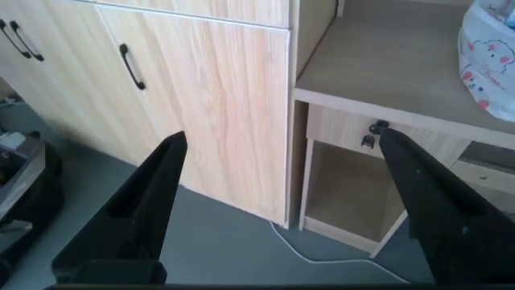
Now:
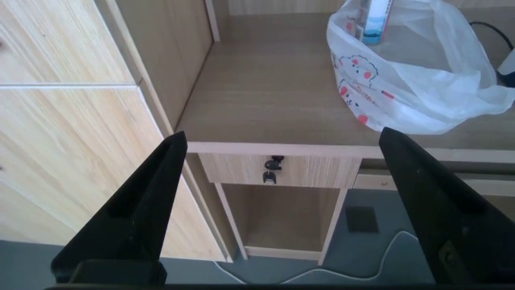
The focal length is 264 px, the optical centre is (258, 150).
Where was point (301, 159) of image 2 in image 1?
[406, 129]
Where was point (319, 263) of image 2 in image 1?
[372, 256]
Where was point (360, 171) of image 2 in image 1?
[460, 157]
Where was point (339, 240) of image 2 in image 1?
[397, 241]
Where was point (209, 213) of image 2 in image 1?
[290, 170]
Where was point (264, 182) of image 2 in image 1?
[361, 146]
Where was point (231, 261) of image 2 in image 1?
[287, 227]
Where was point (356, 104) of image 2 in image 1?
[481, 88]
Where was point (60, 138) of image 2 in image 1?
[202, 69]
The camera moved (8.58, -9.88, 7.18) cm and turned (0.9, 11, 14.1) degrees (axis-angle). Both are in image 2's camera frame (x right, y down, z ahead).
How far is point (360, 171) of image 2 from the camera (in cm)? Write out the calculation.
Match in image 1: (460, 157)
Lens distortion: small
Corrected for the turn = (460, 157) rotated by (-0.9, -11, -14.1) degrees = (386, 122)
Shift in y = 122 - 171 = -49 px
Pixels from centre = 122 - 150 = -28 px
Depth = (focal length * move down - pixels from centre * move ahead) / shift = (264 * (-9.88) - (-28) * 7.18) / (-49) = (-2608.32 - (-201.04)) / (-49) = -2407.28 / (-49) = 49.1 cm
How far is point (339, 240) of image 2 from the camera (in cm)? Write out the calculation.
Match in image 1: (397, 241)
Lens distortion: small
Corrected for the turn = (397, 241) rotated by (-0.9, -11, -14.1) degrees = (355, 210)
Shift in y = 210 - 240 = -30 px
Pixels from centre = 210 - 150 = 60 px
Depth = (focal length * move down - pixels from centre * move ahead) / shift = (264 * (-9.88) - 60 * 7.18) / (-30) = (-2608.32 - 430.8) / (-30) = -3039.12 / (-30) = 101.3 cm
